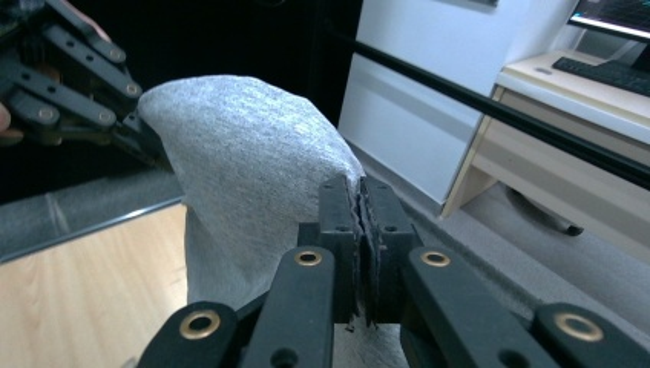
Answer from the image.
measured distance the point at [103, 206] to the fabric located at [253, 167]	5.2 feet
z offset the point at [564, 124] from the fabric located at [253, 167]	3.2 feet
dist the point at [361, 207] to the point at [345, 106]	5.9 feet
